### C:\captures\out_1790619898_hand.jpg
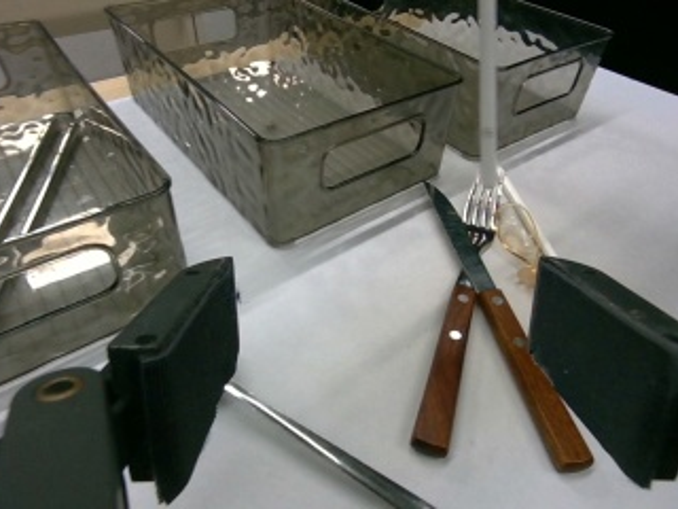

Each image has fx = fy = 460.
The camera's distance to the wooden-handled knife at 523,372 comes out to 219 mm.
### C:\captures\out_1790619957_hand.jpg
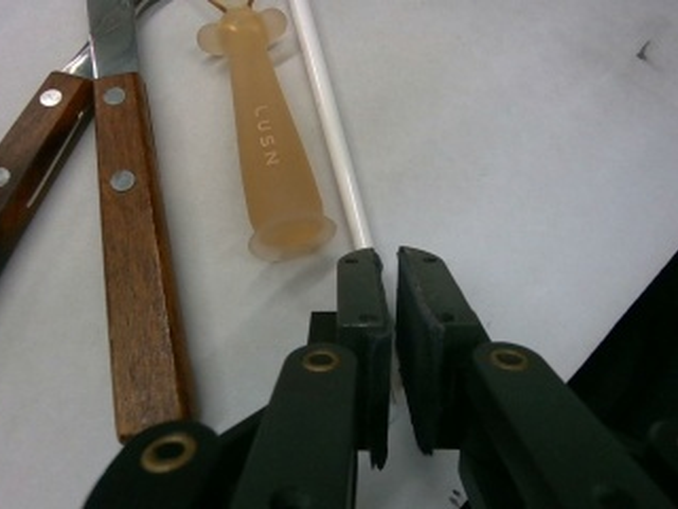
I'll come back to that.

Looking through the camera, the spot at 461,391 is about 73 mm away.
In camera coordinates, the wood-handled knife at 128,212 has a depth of 112 mm.
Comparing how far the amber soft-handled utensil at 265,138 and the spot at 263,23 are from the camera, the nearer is the amber soft-handled utensil at 265,138.
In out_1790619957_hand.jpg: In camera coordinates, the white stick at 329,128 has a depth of 134 mm.
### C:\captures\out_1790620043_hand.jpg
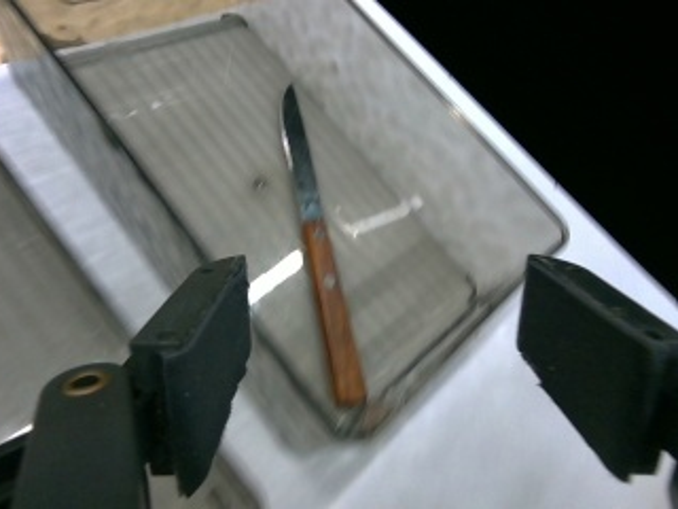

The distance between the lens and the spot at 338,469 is 210 mm.
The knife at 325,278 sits 249 mm from the camera.
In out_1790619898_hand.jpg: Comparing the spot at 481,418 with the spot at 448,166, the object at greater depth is the spot at 448,166.
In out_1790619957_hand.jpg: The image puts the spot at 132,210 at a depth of 112 mm.
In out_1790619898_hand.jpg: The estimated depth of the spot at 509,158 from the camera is 376 mm.
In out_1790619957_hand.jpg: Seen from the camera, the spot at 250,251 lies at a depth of 116 mm.
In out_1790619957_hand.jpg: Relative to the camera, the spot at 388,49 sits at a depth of 148 mm.
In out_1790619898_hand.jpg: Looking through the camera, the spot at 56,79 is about 380 mm away.
